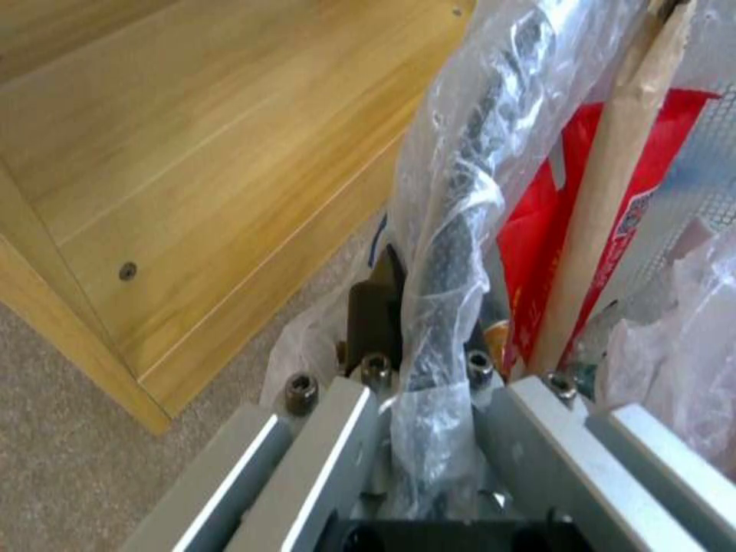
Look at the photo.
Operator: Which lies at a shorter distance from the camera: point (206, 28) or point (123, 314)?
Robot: Point (123, 314)
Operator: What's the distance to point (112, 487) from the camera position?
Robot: About 32.1 centimetres
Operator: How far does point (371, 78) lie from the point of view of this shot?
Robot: About 43.8 centimetres
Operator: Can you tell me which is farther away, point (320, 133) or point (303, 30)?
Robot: Point (303, 30)
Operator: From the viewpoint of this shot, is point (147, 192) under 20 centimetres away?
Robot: Nope
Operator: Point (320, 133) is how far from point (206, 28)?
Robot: About 17.6 centimetres
